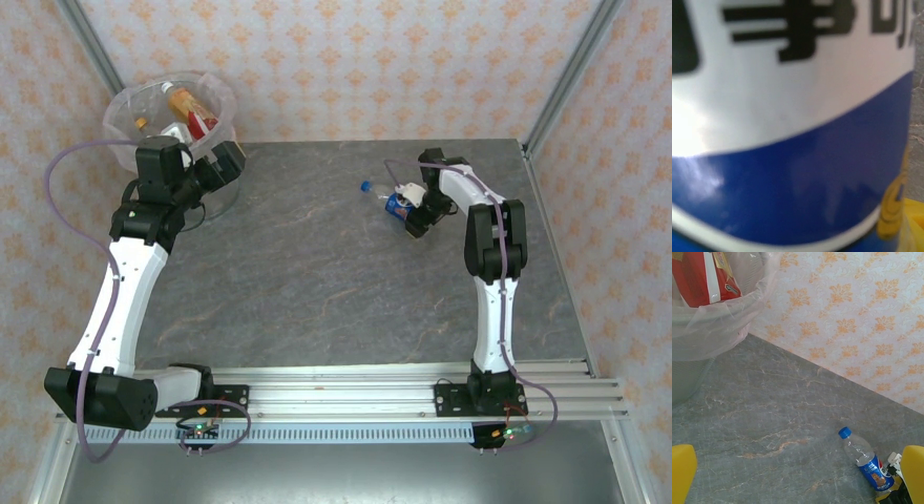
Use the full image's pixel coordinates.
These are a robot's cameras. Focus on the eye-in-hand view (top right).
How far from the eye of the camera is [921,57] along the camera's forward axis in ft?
0.229

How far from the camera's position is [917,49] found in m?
0.069

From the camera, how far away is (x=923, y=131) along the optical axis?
79mm

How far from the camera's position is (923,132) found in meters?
0.079

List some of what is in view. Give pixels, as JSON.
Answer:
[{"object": "label", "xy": [778, 132]}]

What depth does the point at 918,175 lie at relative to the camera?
86 millimetres

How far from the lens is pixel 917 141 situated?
8.1 centimetres

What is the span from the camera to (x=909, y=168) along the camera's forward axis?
86mm
